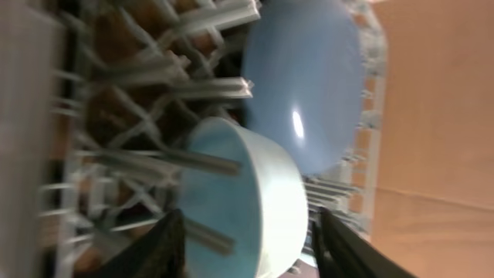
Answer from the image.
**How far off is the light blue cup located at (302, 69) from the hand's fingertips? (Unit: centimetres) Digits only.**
14.6

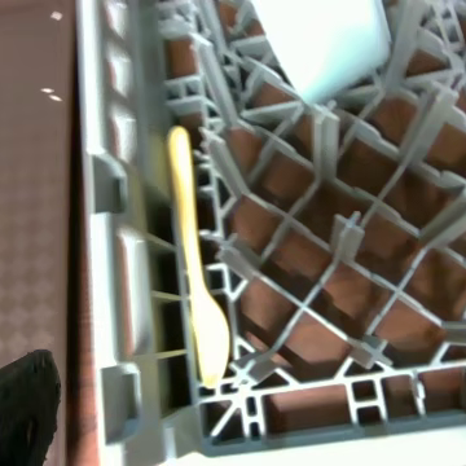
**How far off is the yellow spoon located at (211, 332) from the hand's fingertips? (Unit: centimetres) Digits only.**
15.7

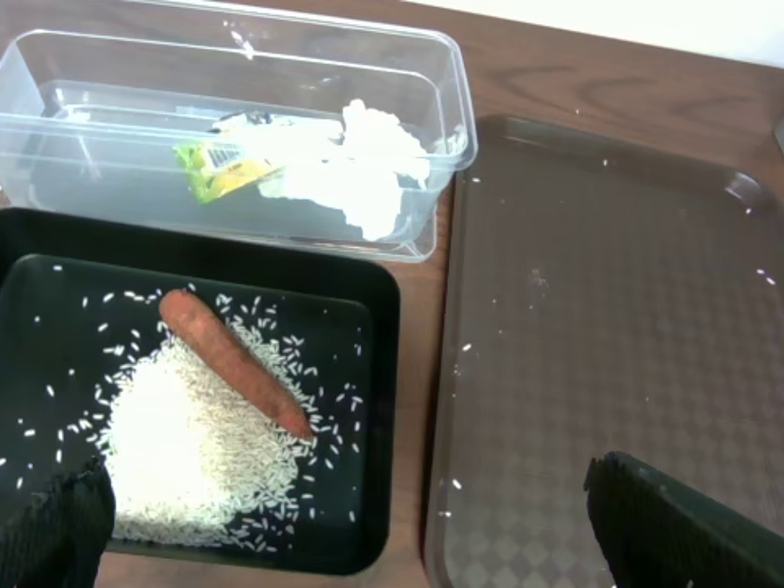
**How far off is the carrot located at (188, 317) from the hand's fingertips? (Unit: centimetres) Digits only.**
24.5

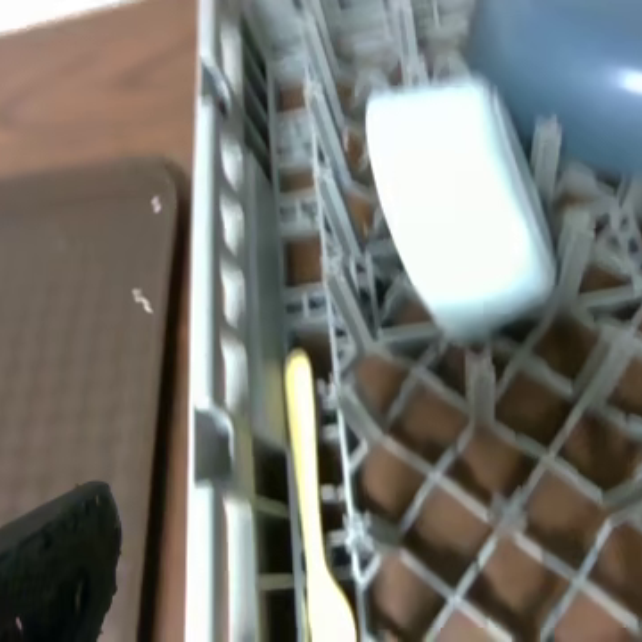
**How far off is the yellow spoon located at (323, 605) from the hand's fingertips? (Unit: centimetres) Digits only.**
19.2

